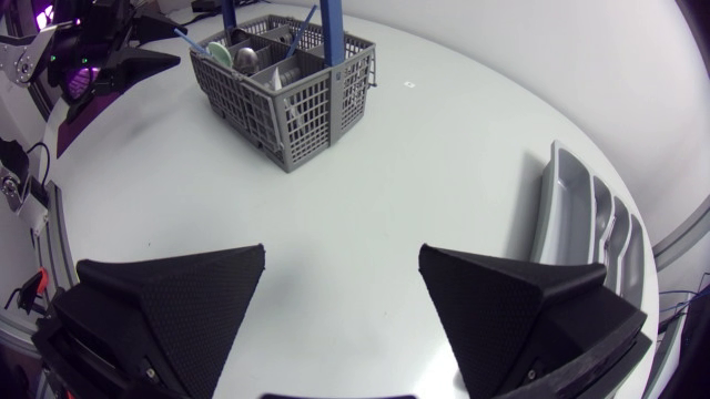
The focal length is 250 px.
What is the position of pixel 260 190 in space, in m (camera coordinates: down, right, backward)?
(0.004, -0.098, -0.280)

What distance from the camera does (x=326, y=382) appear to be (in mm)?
171

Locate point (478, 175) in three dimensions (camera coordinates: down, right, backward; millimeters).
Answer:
(-15, 180, -306)

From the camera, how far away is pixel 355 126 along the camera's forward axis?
1.128 ft

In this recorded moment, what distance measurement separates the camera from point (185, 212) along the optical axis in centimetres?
25.8

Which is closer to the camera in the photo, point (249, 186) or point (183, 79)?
point (249, 186)

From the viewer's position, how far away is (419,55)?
495 millimetres

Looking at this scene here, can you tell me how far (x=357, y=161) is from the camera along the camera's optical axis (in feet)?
1.015

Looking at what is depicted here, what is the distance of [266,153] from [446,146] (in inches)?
9.52

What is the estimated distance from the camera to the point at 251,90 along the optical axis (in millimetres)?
206

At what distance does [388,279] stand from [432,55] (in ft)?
1.653

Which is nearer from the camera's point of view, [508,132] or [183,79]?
[508,132]

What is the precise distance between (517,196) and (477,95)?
0.765 ft

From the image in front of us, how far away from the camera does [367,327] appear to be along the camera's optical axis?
0.202 metres

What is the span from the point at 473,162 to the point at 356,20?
21.81 inches

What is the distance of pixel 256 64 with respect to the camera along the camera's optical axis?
22.6cm

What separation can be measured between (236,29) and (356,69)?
176mm

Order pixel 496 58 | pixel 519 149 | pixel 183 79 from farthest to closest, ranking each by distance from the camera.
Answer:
pixel 496 58, pixel 183 79, pixel 519 149

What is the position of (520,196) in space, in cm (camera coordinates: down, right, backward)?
(1.4, 24.5, -29.0)

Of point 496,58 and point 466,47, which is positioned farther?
point 466,47

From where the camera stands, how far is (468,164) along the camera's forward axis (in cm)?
31.6

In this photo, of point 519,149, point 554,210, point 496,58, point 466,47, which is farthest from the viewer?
point 466,47

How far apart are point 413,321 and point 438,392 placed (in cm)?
8.1
